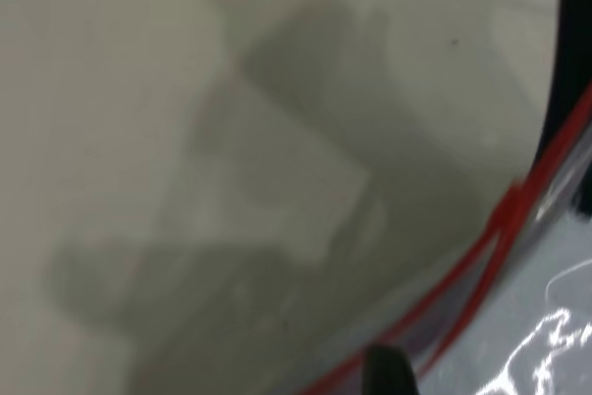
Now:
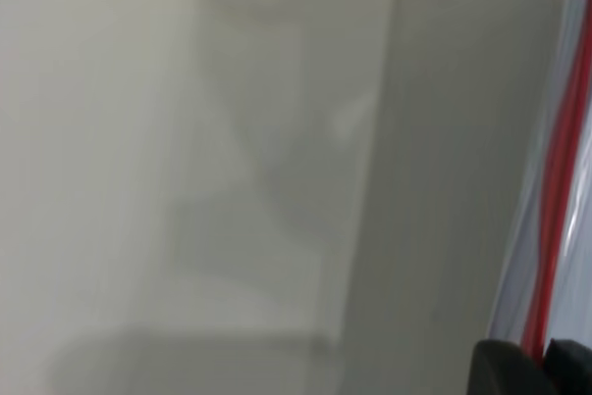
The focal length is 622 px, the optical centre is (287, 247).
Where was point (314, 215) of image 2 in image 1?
[180, 231]
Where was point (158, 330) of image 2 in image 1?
[22, 333]
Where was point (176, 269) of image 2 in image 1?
[43, 278]
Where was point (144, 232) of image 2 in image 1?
[14, 241]
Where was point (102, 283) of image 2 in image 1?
out of view
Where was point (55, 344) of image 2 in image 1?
out of view
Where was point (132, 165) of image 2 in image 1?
[6, 177]
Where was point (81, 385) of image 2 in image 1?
out of view
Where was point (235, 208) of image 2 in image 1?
[105, 222]
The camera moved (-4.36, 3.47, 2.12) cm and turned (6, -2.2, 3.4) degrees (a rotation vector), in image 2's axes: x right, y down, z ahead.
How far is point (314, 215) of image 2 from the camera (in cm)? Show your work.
Match in image 1: (180, 231)
Lens distortion: small
Corrected for the turn = (180, 231) rotated by (-6, 2.2, -3.4) degrees = (205, 302)
Disparity in x = 205 - 314 = -109 px
Pixels from centre = 205 - 287 = -82 px
Depth = (focal length * move right - pixels from centre * move ahead) / disparity = (622 * (-4.36) - (-82) * 2.12) / (-109) = (-2711.92 - (-173.84)) / (-109) = -2538.08 / (-109) = 23.3 cm
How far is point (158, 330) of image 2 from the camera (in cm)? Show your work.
Match in image 1: (22, 333)
Lens distortion: small
Corrected for the turn = (22, 333) rotated by (-6, 2.2, -3.4) degrees = (52, 414)
Disparity in x = 52 - 158 = -106 px
Pixels from centre = 52 - 287 = -235 px
Depth = (focal length * move right - pixels from centre * move ahead) / disparity = (622 * (-4.36) - (-235) * 2.12) / (-106) = (-2711.92 - (-498.2)) / (-106) = -2213.72 / (-106) = 20.9 cm
